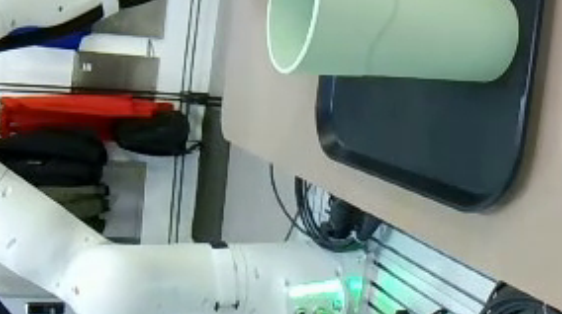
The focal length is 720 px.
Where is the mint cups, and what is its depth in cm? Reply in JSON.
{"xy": [384, 8], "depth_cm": 42.7}
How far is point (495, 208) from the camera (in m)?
0.51
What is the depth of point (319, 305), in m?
0.99
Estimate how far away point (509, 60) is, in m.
0.49
